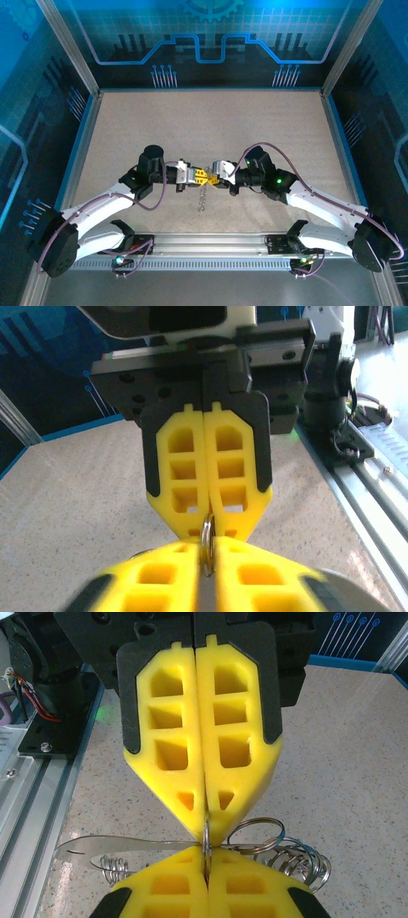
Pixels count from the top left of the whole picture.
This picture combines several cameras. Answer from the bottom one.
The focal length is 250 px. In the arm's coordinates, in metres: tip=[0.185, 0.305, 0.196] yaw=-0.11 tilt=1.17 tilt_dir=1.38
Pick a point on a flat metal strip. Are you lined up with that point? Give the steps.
Flat metal strip: at (115, 846)
Where the gripper would land, going straight down: (208, 860)
Gap right in the image ≈ -0.069 m
Gap up in the image ≈ 0.073 m
Image right, in the arm's axes = (cos(yaw), sin(yaw)) = (cos(-0.11), sin(-0.11)) = (0.994, -0.110)
Image up, in the arm's axes = (-sin(yaw), cos(yaw)) = (0.110, 0.994)
Move = gap right × image right + gap up × image up = -0.069 × (0.994, -0.110) + 0.073 × (0.110, 0.994) = (-0.061, 0.080) m
New position = tip + move = (0.185, 0.305) + (-0.061, 0.080) = (0.124, 0.385) m
Length of the move = √((-0.061)² + 0.080²) = 0.101 m
Lined up (within 0.02 m)? 0.101 ≥ 0.02, so no
